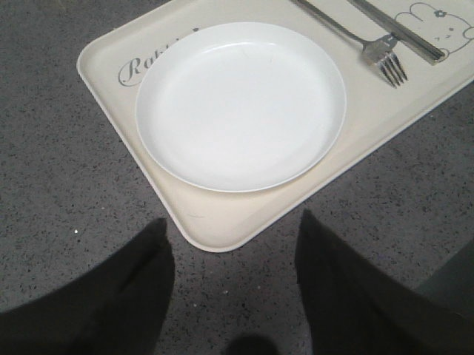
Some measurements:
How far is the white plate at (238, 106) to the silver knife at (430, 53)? 7.5 inches
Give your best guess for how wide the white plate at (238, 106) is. 7.2 inches
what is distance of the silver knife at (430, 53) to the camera 13.7 inches
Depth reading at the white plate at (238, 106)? 13.3 inches
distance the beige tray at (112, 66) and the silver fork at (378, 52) 10.4 inches
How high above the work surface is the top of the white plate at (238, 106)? 0.7 inches
